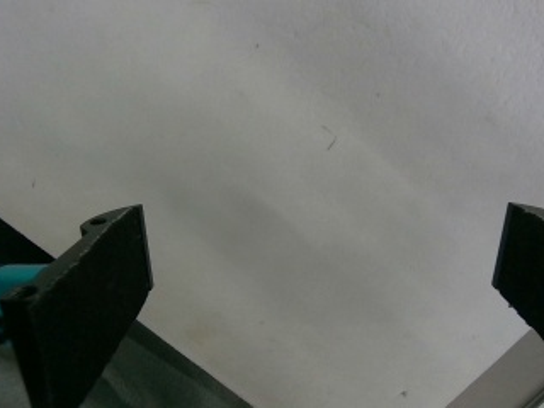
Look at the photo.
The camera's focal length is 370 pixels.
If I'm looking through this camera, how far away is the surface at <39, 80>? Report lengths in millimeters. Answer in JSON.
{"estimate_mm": 130}

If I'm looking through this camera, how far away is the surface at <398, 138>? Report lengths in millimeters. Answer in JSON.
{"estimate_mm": 127}

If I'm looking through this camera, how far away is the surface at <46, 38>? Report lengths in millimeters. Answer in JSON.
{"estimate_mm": 127}

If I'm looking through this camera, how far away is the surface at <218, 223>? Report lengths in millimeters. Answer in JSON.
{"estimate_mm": 135}

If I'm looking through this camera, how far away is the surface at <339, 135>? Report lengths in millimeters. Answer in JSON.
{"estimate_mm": 128}

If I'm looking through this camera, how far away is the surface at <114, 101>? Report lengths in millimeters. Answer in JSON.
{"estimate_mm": 130}

